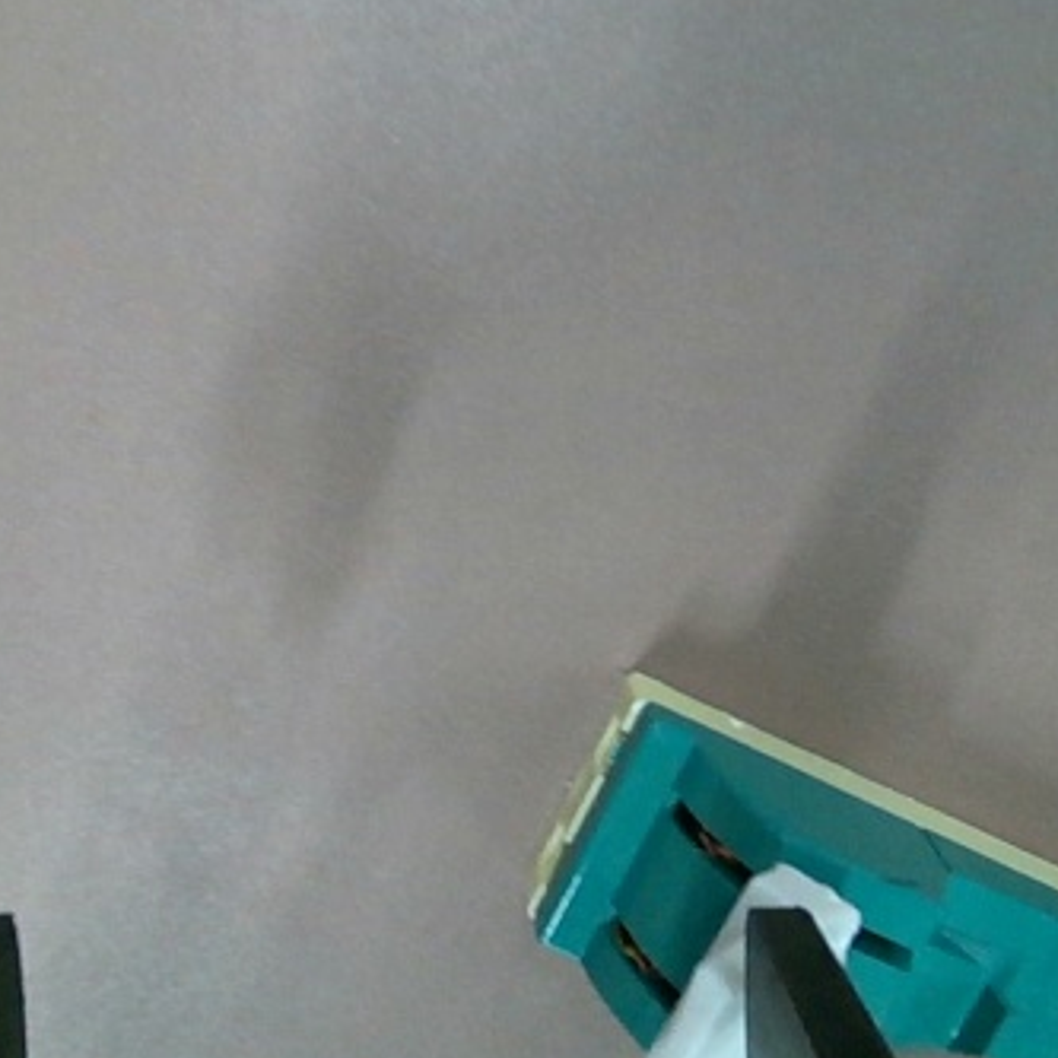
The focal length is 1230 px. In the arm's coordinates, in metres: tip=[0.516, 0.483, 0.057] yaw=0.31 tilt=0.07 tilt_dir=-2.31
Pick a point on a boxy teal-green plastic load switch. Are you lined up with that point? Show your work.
Boxy teal-green plastic load switch: pixel (999, 954)
Spot straight below the gripper: (422, 762)
Error right in the image ≈ 0.093 m
Error up in the image ≈ -0.018 m
Image right, in the arm's axes = (cos(yaw), sin(yaw)) = (cos(0.31), sin(0.31)) = (0.952, 0.305)
Image up, in the arm's axes = (-sin(yaw), cos(yaw)) = (-0.305, 0.952)
Move = error right · image right + error up · image up = 0.093 · (0.952, 0.305) + (-0.018) · (-0.305, 0.952) = (0.094, 0.011) m
Goal = tip + move = (0.516, 0.483) + (0.094, 0.011) = (0.610, 0.494) m
Length of the move = √(0.094² + 0.011²) = 0.095 m
Lined up (within 0.02 m)? 0.095 ≥ 0.02, so no
